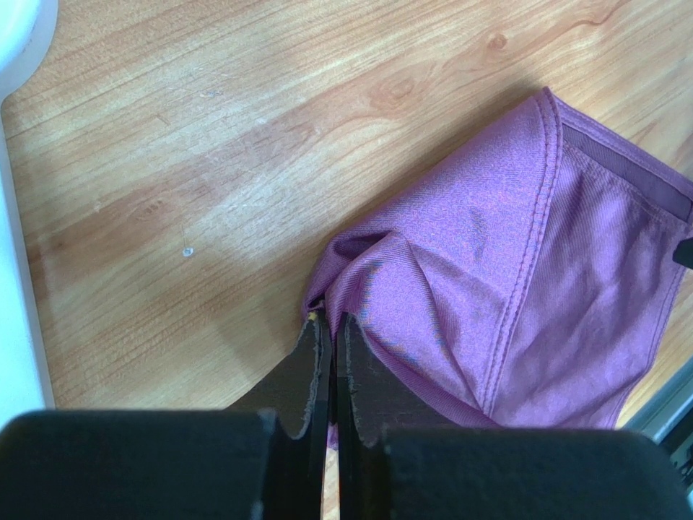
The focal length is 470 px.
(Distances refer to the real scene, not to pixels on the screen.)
A straight line from pixel <409, 327> to pixel <207, 393> would be 7.3 centimetres long.
In this photo, of pixel <670, 383> and pixel <207, 393>, the one closer to the camera is pixel <207, 393>.
The estimated depth of pixel <21, 231> from the camera is 10.8 centimetres.
Going straight from pixel <642, 52> to pixel <105, 396> covers 26.1 centimetres.
Comparing how far pixel <105, 396> and pixel <409, 327> are from the camera, the nearer is pixel <105, 396>.
The estimated distance from pixel <482, 404> to pixel <670, 383> is 21.0 centimetres.
